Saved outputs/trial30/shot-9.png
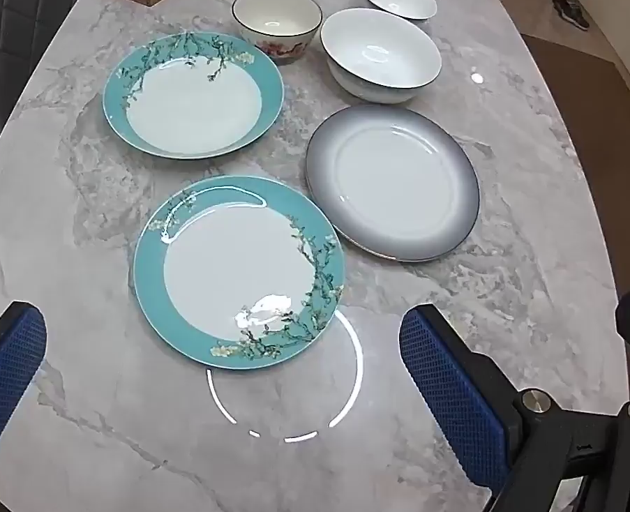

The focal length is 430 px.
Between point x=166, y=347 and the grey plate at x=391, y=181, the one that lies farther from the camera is the grey plate at x=391, y=181.
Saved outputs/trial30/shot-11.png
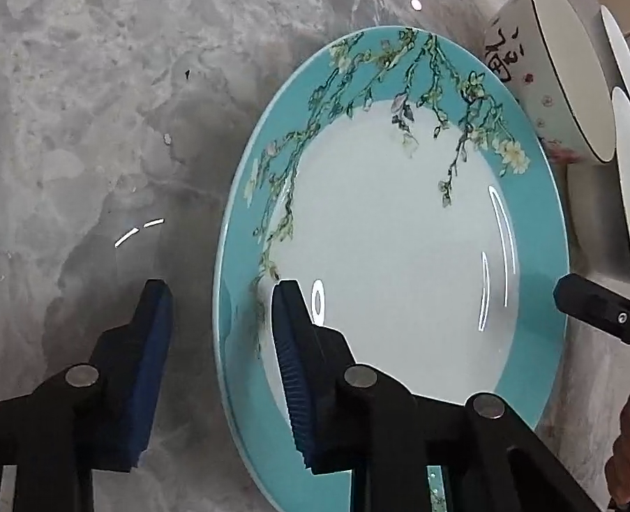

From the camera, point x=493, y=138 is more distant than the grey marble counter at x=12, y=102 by nine centimetres.
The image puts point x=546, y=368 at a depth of sixteen centimetres.
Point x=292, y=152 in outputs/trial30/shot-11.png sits eleven centimetres from the camera.
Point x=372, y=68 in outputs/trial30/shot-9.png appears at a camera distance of fifty-four centimetres.
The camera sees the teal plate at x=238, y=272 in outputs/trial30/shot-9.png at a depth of forty centimetres.
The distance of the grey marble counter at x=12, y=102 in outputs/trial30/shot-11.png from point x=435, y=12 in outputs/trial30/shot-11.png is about seventeen centimetres.
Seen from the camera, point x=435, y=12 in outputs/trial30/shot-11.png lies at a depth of sixteen centimetres.
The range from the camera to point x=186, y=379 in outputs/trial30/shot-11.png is ten centimetres.
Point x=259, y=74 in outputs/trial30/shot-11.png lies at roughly eleven centimetres from the camera.
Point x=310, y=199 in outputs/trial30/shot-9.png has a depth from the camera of forty-four centimetres.
